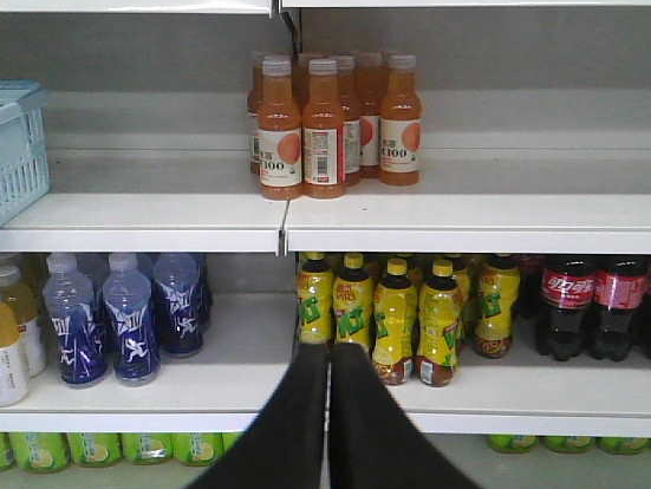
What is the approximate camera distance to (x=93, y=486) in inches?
42.70

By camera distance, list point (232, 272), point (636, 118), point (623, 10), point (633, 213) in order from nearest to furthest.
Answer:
point (633, 213), point (623, 10), point (636, 118), point (232, 272)

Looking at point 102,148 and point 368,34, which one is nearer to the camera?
point 368,34

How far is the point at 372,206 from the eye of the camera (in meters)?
0.845

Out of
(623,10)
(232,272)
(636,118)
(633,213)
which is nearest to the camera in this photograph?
(633,213)

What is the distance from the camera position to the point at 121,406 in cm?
90.6

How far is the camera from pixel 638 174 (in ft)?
3.191

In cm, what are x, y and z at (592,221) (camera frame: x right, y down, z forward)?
(35.6, -3.1, 78.4)

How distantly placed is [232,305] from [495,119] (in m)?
0.616

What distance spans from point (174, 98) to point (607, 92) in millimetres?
765

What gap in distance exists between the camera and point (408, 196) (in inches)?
34.88

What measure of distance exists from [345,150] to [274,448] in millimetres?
844

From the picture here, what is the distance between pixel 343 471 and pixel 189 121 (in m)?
1.042

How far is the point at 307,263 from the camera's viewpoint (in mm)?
940

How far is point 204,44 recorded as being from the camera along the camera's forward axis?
101.7cm

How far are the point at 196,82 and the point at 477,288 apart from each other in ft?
1.995

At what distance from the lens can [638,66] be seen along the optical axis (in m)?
1.005

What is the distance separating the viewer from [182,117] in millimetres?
1065

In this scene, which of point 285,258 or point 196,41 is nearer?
point 196,41

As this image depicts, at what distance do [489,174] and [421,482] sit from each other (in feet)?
3.146

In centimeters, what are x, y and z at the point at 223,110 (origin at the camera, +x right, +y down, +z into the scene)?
(-18.4, -24.3, 105.8)

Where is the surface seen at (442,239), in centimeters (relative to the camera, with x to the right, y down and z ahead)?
(15.3, -0.7, 76.8)

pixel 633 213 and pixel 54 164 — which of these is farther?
pixel 54 164
